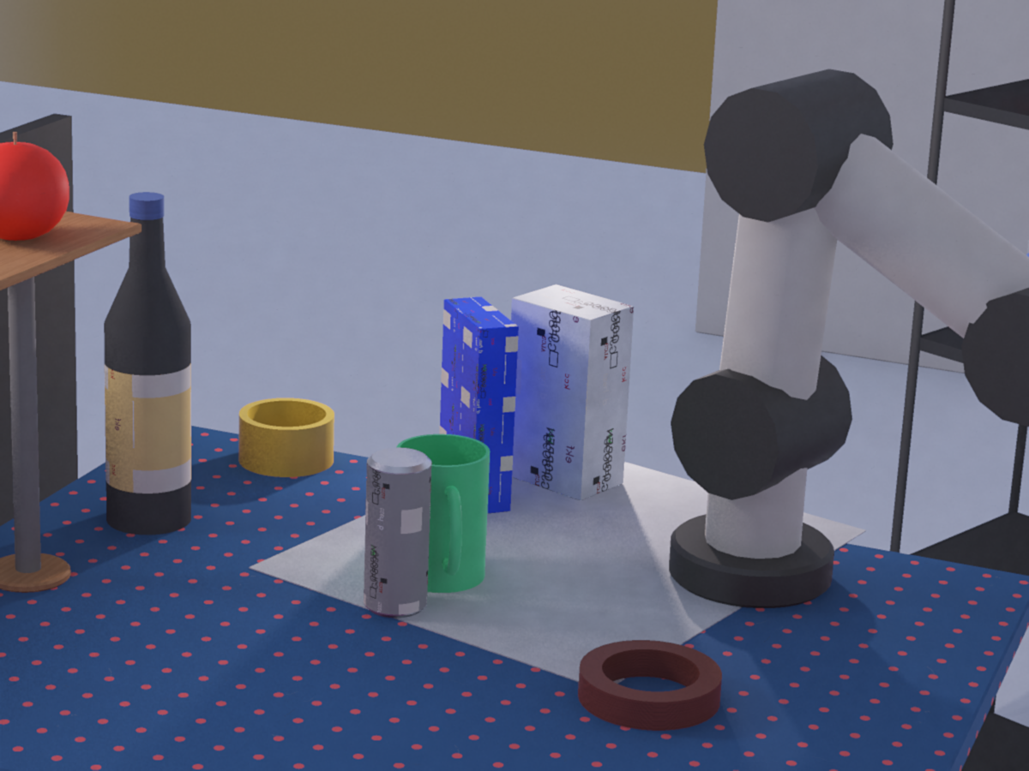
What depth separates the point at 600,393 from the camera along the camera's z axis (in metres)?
2.259

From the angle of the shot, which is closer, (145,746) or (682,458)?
(145,746)

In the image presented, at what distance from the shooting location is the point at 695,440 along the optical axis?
2.052 metres

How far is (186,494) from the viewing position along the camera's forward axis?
2172 millimetres

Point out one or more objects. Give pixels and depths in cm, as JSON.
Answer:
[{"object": "can", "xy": [397, 532], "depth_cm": 198.0}, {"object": "bottle", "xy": [147, 387], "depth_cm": 211.3}]

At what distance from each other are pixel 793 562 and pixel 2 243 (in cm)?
71.2

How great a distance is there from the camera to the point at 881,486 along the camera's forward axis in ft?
14.773

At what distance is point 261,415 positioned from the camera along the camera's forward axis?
7.755 feet

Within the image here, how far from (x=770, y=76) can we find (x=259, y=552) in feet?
10.463

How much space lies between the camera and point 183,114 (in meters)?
7.194

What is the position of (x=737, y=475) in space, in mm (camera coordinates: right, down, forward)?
(187, 75, 2032)

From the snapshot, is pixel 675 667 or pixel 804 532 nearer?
pixel 675 667

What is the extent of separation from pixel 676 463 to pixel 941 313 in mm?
2617

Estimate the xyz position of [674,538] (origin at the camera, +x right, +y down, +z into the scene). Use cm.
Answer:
(13.9, 13.3, 211.0)

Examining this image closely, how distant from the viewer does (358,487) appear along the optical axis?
2.290 meters

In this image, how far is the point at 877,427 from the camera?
189.34 inches

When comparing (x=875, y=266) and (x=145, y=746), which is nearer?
(x=145, y=746)

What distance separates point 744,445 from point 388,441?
2634 millimetres
